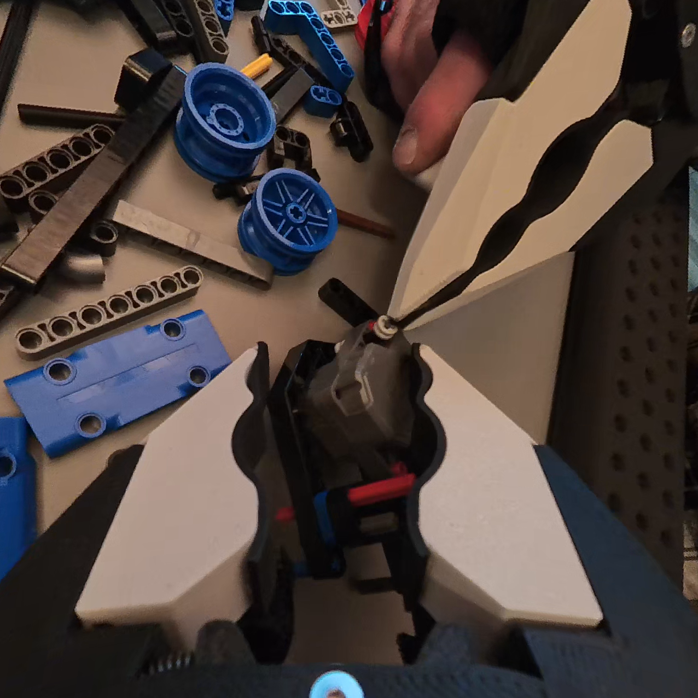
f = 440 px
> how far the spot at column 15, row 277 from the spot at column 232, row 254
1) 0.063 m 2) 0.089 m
1
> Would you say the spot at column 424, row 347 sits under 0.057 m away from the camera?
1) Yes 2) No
2
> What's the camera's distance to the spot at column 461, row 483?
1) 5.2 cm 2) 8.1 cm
2
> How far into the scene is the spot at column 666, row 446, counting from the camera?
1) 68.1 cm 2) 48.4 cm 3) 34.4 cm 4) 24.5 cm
4
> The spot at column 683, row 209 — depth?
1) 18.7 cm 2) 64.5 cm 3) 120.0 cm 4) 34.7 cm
4
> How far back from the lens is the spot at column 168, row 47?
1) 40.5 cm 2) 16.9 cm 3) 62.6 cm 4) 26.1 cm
2
